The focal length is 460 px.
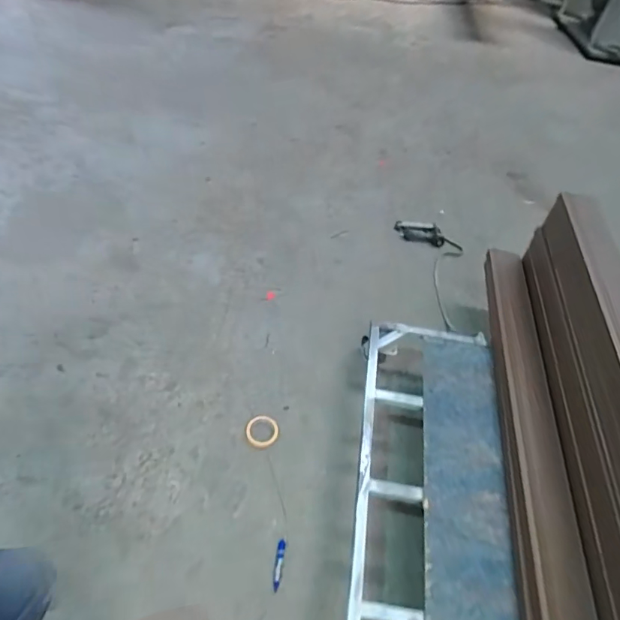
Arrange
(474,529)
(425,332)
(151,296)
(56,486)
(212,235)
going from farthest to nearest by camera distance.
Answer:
(212,235) → (151,296) → (425,332) → (56,486) → (474,529)

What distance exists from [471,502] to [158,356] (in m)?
1.158

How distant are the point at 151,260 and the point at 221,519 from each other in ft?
3.796

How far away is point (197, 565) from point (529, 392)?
3.924 feet

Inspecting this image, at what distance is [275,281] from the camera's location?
78.61 inches

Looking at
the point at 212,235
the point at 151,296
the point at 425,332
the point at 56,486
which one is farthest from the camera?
the point at 212,235

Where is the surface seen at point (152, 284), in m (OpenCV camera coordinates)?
(-0.662, -0.106, 1.916)

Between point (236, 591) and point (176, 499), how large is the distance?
0.306m

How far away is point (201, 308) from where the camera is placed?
1.840 meters

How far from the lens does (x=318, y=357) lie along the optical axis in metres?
1.772

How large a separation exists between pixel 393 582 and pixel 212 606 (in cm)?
51.9

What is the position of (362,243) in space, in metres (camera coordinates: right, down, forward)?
(0.256, -0.325, 2.231)

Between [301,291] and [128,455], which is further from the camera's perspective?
[301,291]

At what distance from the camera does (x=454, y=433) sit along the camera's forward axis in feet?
4.534

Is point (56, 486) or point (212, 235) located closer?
point (56, 486)

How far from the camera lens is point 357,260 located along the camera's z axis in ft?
7.000

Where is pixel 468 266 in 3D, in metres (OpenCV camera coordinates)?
(0.772, -0.215, 2.225)

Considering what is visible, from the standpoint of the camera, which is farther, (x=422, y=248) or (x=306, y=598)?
(x=422, y=248)

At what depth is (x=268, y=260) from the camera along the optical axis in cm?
207.2

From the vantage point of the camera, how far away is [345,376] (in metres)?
1.703

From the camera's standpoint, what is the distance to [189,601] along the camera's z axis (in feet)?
4.067

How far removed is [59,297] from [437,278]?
5.322 ft

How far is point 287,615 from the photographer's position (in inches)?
47.03
